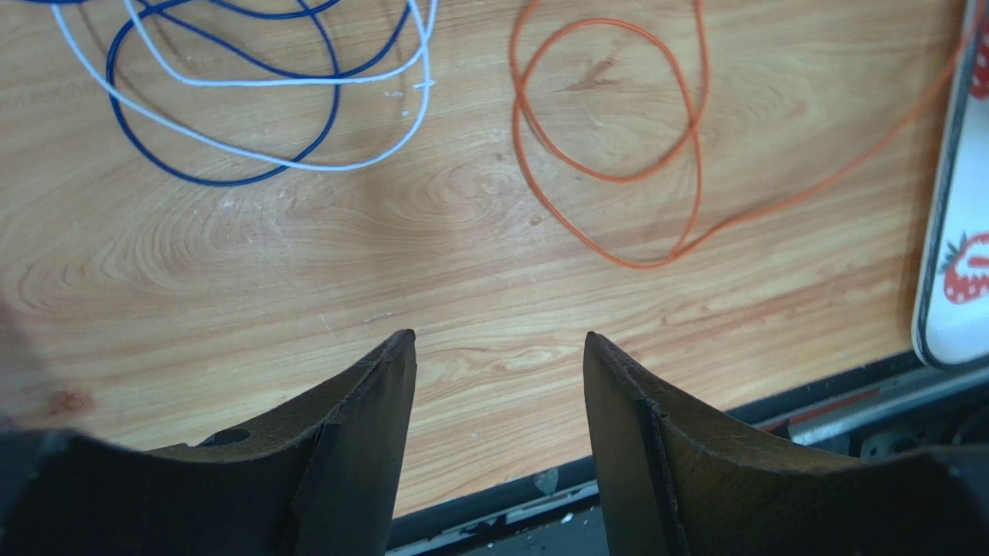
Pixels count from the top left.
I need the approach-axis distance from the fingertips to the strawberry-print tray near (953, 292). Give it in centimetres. 11.8 cm
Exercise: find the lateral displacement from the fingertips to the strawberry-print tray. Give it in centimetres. 28.5 cm to the right
